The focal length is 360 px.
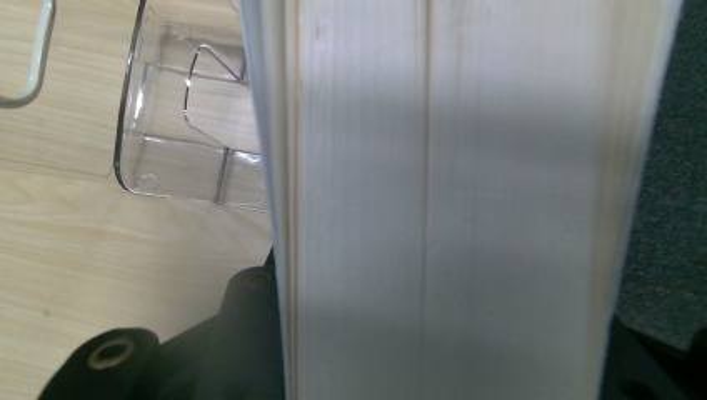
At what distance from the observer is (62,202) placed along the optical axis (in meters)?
0.296

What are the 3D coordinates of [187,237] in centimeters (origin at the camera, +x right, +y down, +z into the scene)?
(-13.2, 2.9, 28.9)

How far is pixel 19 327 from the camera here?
0.293 metres

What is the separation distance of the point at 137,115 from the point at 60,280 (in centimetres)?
14.9

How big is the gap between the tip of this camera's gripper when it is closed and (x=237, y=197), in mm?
202

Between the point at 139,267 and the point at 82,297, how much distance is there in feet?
0.176

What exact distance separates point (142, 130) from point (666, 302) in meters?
1.134

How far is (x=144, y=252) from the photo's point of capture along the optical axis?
29.0cm

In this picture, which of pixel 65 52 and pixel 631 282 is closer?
pixel 65 52

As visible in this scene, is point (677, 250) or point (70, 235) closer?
point (70, 235)

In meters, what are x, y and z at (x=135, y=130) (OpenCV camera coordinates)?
(-0.178, -0.058, 0.295)

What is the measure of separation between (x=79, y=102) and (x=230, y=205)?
0.158 meters

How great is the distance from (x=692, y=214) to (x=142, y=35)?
1.169 meters

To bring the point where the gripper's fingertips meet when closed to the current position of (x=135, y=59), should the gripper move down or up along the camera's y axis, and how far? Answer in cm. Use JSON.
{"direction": "up", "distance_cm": 12.6}

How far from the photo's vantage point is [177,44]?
0.975ft

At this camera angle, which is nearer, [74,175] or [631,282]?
[74,175]

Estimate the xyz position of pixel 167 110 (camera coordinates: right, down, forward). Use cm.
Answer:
(-15.1, -7.4, 29.5)

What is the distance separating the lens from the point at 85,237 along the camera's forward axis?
0.293 metres

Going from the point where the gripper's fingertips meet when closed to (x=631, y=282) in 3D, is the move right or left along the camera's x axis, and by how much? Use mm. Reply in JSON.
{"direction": "right", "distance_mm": 673}

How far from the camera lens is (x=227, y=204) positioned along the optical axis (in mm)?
288

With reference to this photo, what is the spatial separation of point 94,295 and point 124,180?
0.316 feet

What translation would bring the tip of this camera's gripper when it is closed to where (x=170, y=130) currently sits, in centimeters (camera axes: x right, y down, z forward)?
(-15.7, -6.5, 18.1)

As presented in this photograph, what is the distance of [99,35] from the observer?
0.301 metres

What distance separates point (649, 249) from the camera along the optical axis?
0.880 m

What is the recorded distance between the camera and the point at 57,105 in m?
0.300
